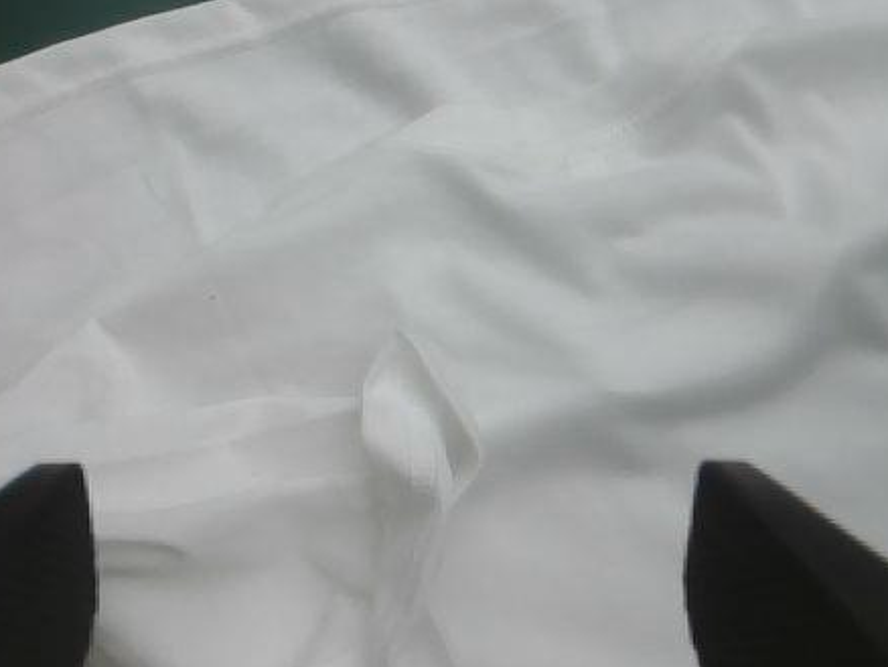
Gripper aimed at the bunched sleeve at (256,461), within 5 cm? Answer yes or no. No.
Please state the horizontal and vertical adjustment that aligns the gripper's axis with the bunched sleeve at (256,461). Left: 4.3 cm, down: 10.3 cm.
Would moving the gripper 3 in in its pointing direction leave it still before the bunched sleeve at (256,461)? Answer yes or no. Yes.
